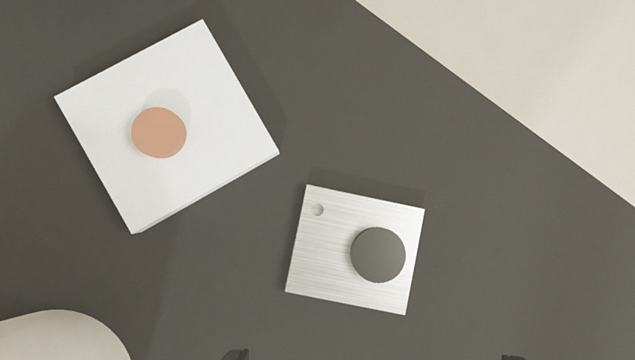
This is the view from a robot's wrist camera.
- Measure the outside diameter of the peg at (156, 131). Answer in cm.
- 3.2 centimeters
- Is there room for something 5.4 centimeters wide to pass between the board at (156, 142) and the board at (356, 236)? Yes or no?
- no
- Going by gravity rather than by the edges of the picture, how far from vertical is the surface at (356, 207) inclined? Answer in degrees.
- 90 deg
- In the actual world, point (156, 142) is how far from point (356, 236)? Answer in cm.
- 14.5 centimeters
